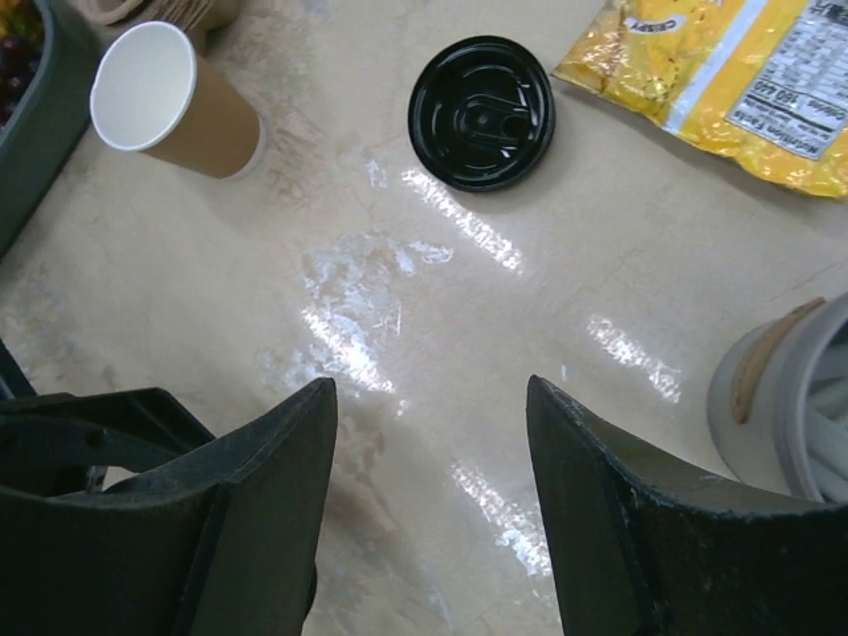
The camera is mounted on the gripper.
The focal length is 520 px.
Question: Is the lid skinnier than 5 cm? (Y/N)
Answer: N.

Question: Which way, left or right, should the kraft cup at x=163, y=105 be dragged across the image to reach the lid?
Answer: Right.

Question: Is the kraft cup too wide to fit between gripper fingers opened all the way to 3 cm? (Y/N)
Answer: Y.

